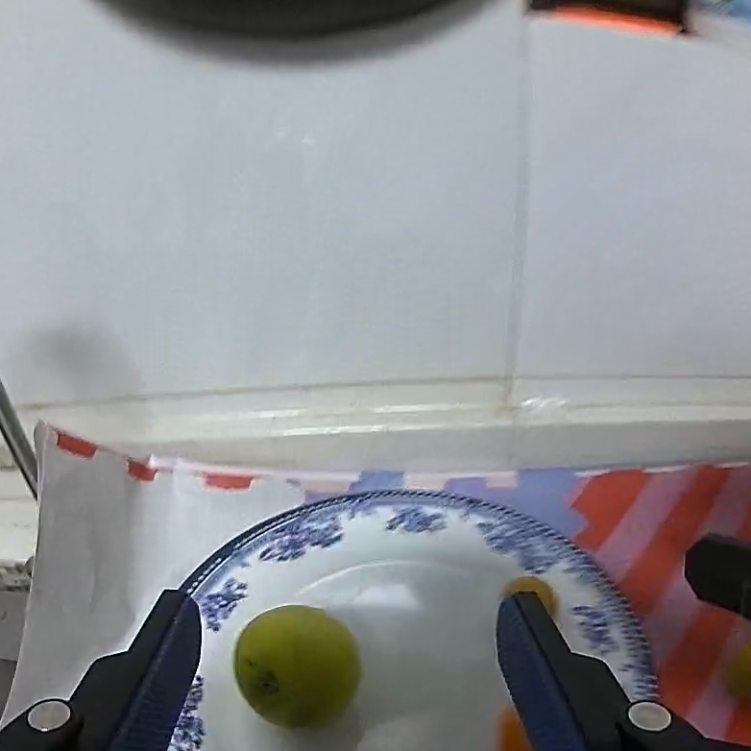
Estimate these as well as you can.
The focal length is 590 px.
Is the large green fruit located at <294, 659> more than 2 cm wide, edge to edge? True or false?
True.
